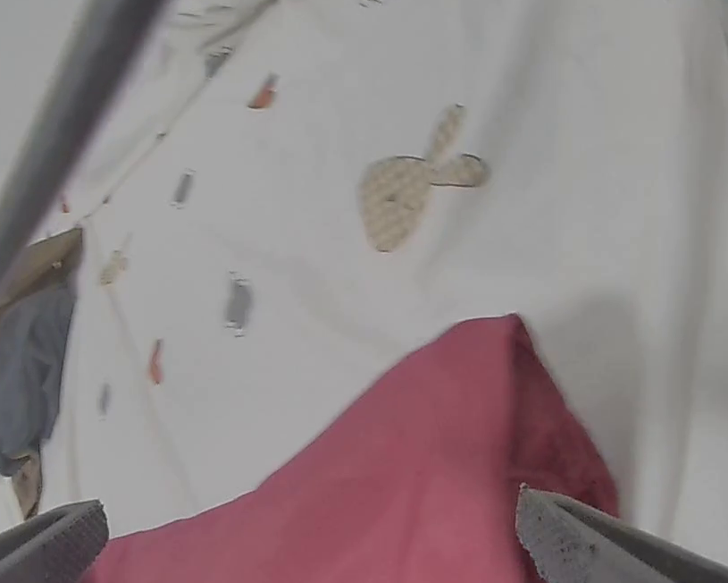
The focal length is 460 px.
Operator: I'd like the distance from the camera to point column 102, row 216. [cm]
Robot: The depth is 66.0 centimetres.
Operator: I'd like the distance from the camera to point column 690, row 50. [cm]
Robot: The depth is 15.2 centimetres.
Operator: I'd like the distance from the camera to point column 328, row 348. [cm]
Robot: The depth is 26.1 centimetres.
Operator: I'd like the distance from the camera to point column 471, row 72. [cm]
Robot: The depth is 23.4 centimetres.
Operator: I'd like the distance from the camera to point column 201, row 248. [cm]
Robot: The depth is 39.4 centimetres.
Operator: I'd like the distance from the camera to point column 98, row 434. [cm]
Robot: The depth is 47.6 centimetres.
